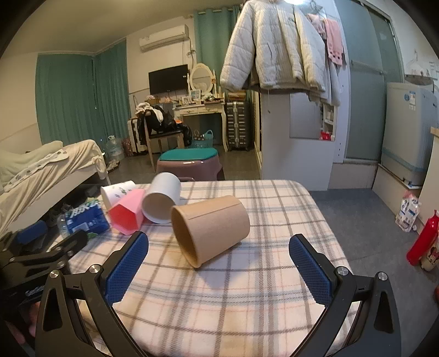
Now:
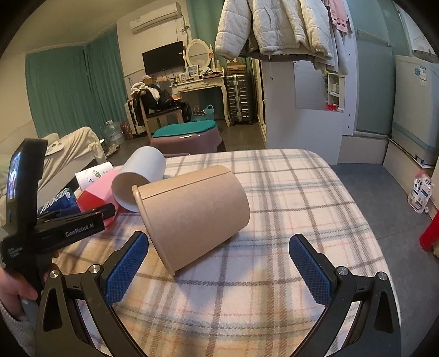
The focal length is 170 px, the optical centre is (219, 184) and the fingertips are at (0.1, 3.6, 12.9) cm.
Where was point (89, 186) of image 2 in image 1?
[120, 201]
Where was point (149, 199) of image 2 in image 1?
[194, 219]
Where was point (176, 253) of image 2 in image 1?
[205, 253]
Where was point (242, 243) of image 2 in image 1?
[241, 246]
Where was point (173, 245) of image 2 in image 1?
[204, 248]
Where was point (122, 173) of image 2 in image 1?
[153, 193]
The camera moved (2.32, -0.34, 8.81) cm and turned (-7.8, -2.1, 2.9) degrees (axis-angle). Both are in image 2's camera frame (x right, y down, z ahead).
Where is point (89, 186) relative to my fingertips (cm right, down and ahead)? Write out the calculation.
In image 1: (120, 201)
Lens distortion: too large to triangulate
Estimated depth ≈ 19.7 cm
Right of the camera ≈ -19.2 cm
Down from the camera ≈ 0.4 cm
From the fingertips = (right, down, depth) − fingertips = (-19.2, 0.4, 19.7) − (0.1, 3.6, 12.9) = (-19.3, -3.2, 6.8) cm
Between the fingers? no
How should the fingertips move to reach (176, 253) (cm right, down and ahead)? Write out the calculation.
In image 1: (205, 253)
Lens distortion: too large to triangulate
Estimated depth ≈ 11.3 cm
Right of the camera ≈ -3.2 cm
Down from the camera ≈ 5.0 cm
From the fingertips = (right, down, depth) − fingertips = (-3.2, 5.0, 11.3) − (0.1, 3.6, 12.9) = (-3.3, 1.4, -1.6) cm
Between the fingers? maybe
